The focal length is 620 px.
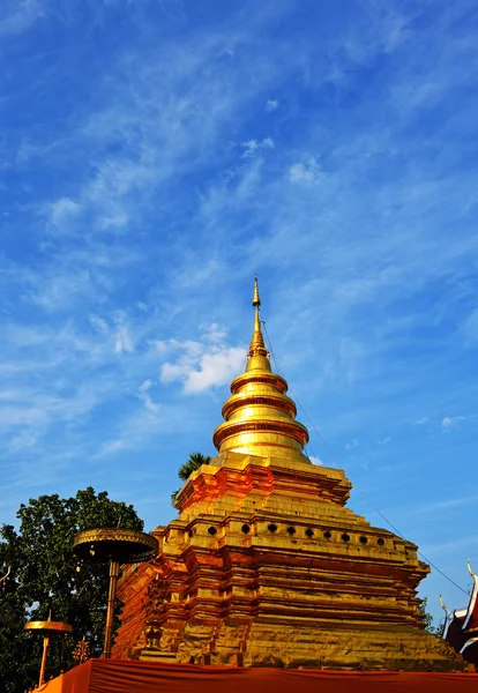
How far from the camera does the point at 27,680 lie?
2383cm

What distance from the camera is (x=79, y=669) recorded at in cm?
1098

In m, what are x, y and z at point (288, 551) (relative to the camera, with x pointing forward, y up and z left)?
(16.03, -5.33, -1.28)

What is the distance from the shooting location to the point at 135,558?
14258mm

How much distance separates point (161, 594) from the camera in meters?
16.5

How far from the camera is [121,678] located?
10.6 m

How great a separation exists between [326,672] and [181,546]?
20.7 feet

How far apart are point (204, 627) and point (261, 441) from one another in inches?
287

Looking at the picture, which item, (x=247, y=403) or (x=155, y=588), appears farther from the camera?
(x=247, y=403)

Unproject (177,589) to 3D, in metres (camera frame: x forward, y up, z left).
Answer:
(16.66, -6.57, 1.67)

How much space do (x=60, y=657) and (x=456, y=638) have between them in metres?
17.3

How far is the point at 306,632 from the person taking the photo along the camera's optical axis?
14641 mm

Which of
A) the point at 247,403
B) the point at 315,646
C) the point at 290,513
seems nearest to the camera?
the point at 315,646

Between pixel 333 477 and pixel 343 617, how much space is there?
5.18m

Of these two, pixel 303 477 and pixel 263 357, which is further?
pixel 263 357

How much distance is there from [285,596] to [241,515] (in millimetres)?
2298

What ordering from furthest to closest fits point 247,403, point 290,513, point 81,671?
1. point 247,403
2. point 290,513
3. point 81,671

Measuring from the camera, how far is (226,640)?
14.4 m

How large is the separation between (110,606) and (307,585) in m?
5.68

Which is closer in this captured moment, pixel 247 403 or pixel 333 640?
pixel 333 640

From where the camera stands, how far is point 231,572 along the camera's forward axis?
1576 centimetres

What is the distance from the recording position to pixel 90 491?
28.6 metres

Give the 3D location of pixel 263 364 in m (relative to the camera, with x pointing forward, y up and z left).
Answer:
(25.31, -0.74, -1.02)
